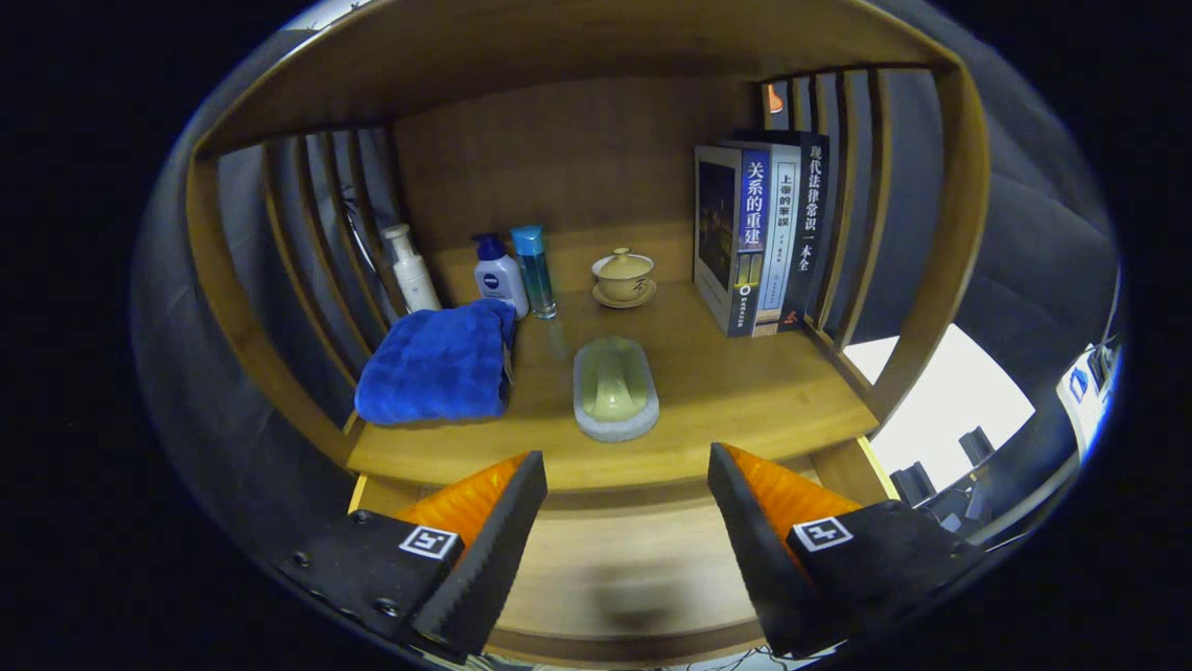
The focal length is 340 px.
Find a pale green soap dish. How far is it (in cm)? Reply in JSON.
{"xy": [617, 389], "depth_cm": 26.0}
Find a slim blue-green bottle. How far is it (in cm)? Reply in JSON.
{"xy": [535, 272], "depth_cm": 40.6}
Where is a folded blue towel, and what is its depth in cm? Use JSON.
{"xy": [438, 366], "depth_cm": 27.9}
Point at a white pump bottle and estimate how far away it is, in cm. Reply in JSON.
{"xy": [410, 267], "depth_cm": 36.7}
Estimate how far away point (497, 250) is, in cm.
39.1
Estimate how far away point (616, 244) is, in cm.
47.5
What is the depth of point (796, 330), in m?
0.382
